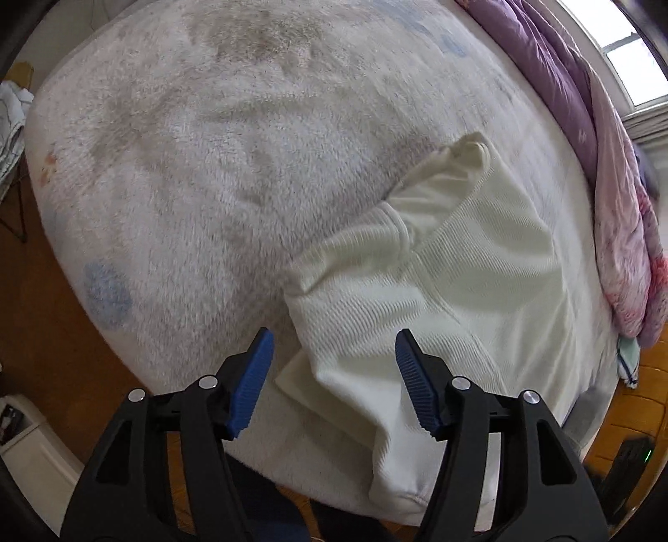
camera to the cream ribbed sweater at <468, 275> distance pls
About 18.5 cm from the camera.
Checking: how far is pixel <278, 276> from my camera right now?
It's 19.6 cm away.
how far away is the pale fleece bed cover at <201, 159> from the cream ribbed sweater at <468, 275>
Approximately 24.2 cm.
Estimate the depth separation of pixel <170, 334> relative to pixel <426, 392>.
About 9.2 cm further away.
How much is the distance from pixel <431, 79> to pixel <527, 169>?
About 21.3 cm.
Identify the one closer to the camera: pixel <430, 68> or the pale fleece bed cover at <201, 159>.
The pale fleece bed cover at <201, 159> is nearer the lens.
